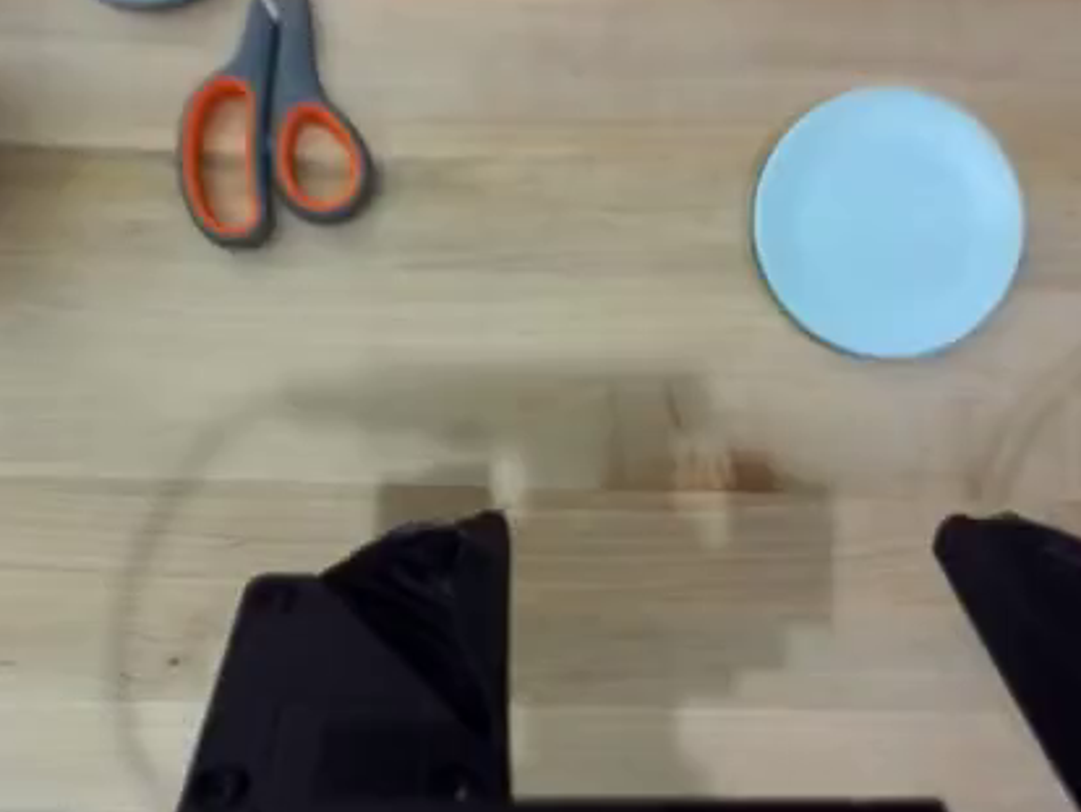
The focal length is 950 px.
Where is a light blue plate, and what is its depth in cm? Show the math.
Position in the image: (891, 231)
Opposite edges: (753, 223), (1022, 223)
Span in the image = 1022 - 753 = 269 px
True span ≈ 11.4 cm
Depth = focal length × true span / span in the image = 950 × 11.4 / 269 = 40.3 cm
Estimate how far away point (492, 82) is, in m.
0.405
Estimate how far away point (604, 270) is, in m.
0.404
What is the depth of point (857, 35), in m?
0.412
